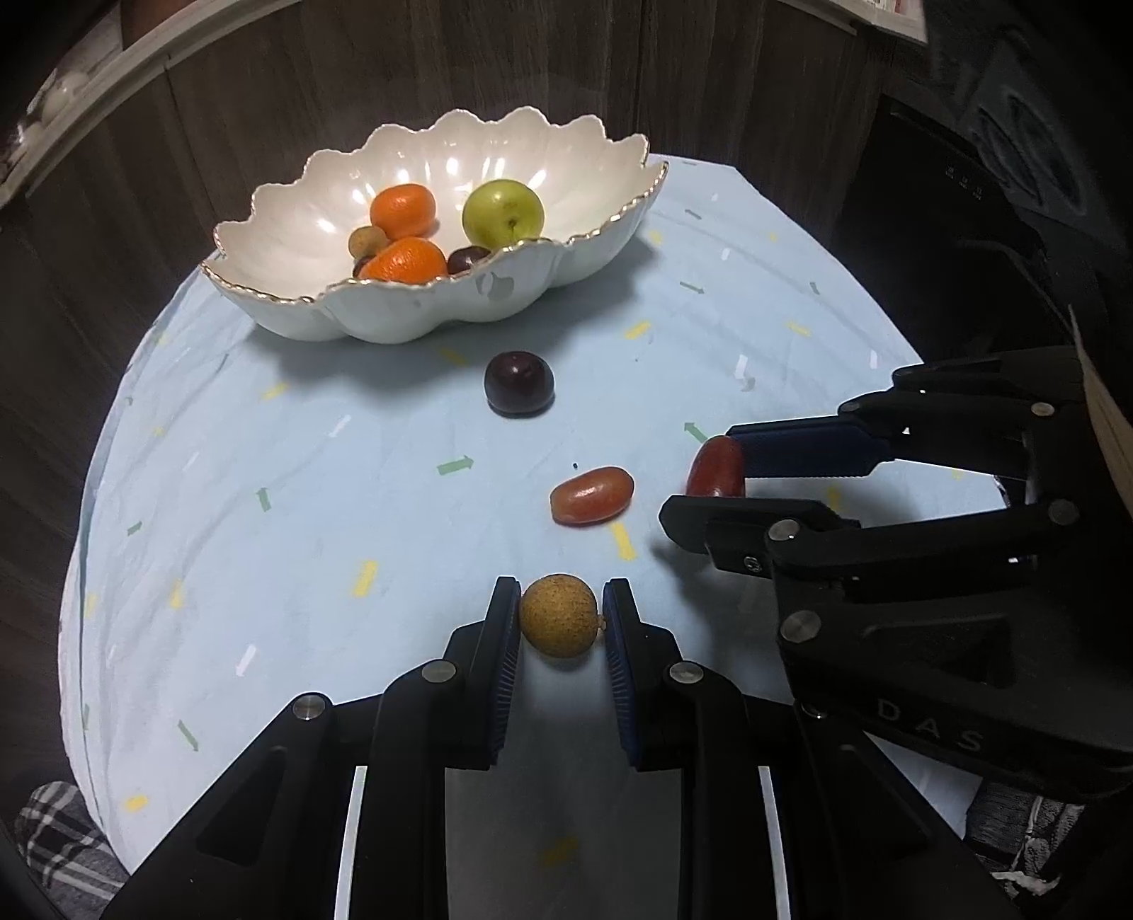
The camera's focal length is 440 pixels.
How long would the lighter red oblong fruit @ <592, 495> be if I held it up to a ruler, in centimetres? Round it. About 3 cm.
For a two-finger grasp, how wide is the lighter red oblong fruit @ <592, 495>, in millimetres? Just about 19 mm.
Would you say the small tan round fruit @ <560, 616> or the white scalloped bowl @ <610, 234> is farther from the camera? The white scalloped bowl lies farther out.
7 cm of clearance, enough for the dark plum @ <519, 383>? yes
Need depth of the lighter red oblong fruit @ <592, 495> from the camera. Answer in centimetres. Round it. The lighter red oblong fruit @ <592, 495> sits about 15 cm away.
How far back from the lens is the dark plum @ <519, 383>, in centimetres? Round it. Close to 17 cm.
